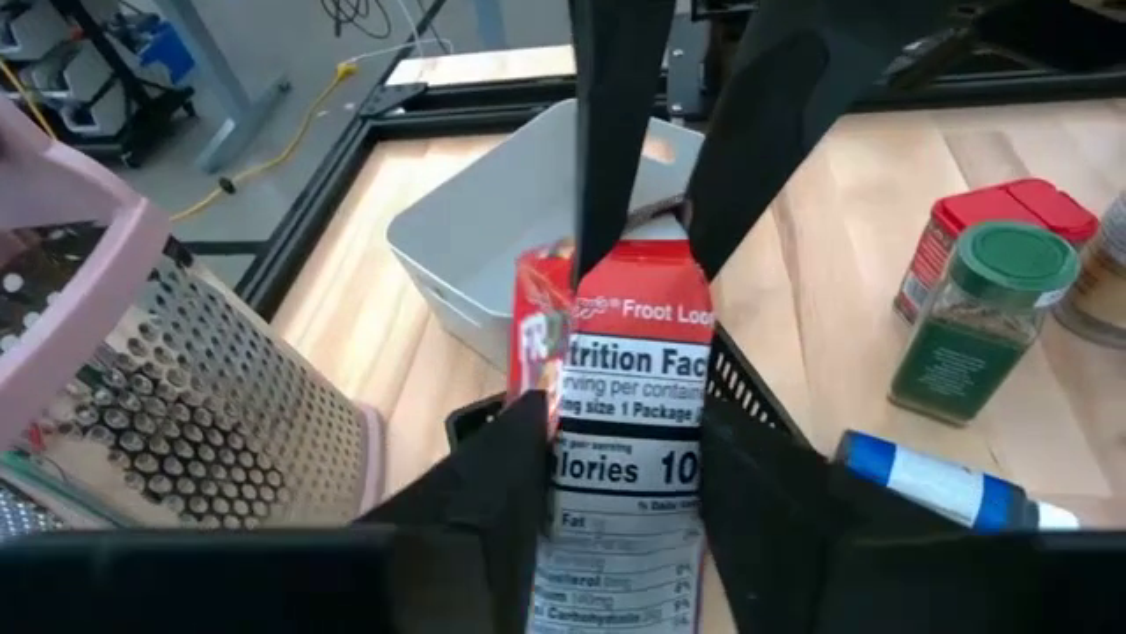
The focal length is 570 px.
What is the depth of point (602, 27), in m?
0.09
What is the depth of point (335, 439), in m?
0.31
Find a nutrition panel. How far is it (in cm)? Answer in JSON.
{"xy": [620, 462], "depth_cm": 9.1}
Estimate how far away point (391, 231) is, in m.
0.36
